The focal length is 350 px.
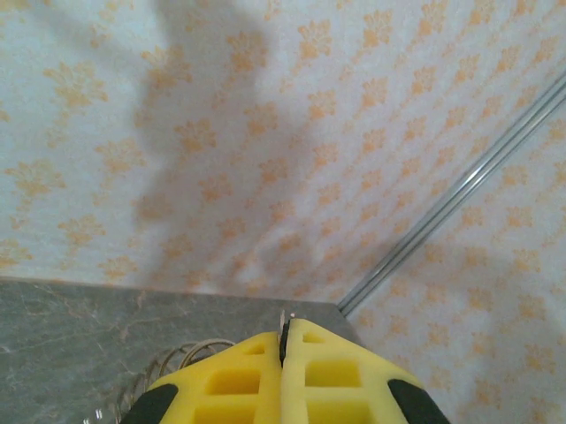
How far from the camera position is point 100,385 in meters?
0.423

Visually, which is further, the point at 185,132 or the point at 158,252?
the point at 158,252

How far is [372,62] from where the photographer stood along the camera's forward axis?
19.55 inches

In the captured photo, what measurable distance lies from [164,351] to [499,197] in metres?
0.750

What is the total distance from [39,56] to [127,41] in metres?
0.082

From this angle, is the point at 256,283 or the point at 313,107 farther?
the point at 256,283

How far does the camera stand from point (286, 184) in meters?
0.582

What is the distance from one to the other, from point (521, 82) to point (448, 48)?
246 millimetres

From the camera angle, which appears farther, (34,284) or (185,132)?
(34,284)

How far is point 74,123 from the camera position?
0.380 metres

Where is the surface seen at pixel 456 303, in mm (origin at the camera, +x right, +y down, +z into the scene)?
(404, 206, 784)

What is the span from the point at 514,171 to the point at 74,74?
2.746 feet

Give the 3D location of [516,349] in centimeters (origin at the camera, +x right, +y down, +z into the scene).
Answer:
(47.5, 27.4, 68.9)

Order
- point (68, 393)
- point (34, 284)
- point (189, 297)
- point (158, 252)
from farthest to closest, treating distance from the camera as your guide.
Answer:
point (189, 297)
point (158, 252)
point (34, 284)
point (68, 393)

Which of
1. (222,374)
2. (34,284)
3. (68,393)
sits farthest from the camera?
(34,284)

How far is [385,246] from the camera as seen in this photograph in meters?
0.870

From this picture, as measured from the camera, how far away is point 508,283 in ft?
2.375

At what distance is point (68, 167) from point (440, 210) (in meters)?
0.769

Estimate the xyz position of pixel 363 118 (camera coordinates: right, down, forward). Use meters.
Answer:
(0.136, -0.152, 0.559)

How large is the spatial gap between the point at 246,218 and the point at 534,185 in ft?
2.018

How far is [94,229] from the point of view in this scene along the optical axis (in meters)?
0.477

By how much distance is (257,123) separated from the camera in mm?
482

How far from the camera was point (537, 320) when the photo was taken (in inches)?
26.62
